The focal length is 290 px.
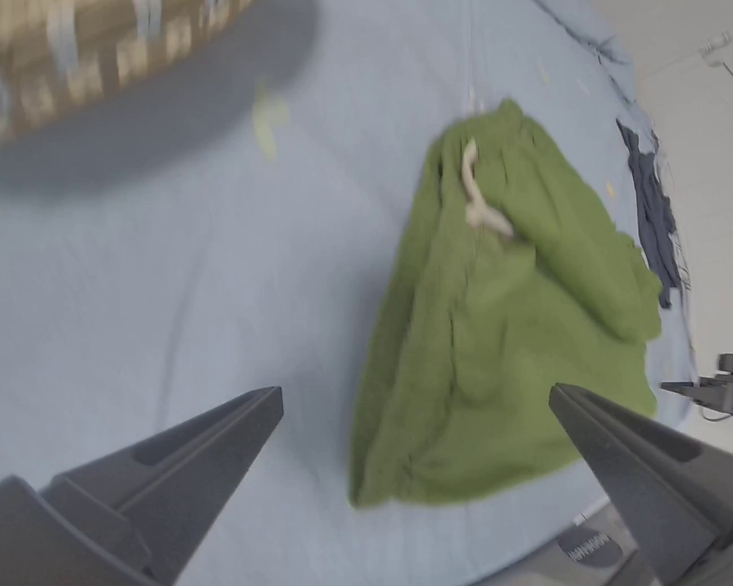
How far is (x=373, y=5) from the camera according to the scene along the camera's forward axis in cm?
17.9

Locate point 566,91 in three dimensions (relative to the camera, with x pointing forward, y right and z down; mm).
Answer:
(335, 323, -330)

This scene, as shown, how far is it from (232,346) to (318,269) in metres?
0.057

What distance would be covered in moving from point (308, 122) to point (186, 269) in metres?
0.106

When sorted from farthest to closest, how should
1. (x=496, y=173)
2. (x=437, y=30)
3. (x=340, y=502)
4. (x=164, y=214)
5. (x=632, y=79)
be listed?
(x=632, y=79), (x=437, y=30), (x=496, y=173), (x=340, y=502), (x=164, y=214)

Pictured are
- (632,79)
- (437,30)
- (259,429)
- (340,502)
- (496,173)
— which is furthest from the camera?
(632,79)

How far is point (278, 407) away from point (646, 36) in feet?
6.491

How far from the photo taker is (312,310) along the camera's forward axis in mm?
151

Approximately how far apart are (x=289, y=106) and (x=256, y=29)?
0.217 ft

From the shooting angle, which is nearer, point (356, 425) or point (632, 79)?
point (356, 425)

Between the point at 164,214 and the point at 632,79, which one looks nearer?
the point at 164,214

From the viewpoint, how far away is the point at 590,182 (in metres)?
0.319

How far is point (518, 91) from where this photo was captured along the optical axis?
26.0cm

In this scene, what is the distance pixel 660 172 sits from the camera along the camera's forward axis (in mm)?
649

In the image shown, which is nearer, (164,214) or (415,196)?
(164,214)

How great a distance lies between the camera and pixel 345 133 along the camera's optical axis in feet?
0.541

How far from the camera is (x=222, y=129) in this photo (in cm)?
13.5

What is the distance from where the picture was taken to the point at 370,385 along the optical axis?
0.152 meters

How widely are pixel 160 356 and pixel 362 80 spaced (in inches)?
7.99

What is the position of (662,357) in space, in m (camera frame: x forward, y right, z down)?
(0.416, 0.605, 0.163)

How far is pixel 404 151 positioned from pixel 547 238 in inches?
4.76

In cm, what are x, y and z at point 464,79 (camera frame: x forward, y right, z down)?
(21.8, 8.7, -20.0)

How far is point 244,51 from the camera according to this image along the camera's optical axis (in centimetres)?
13.7
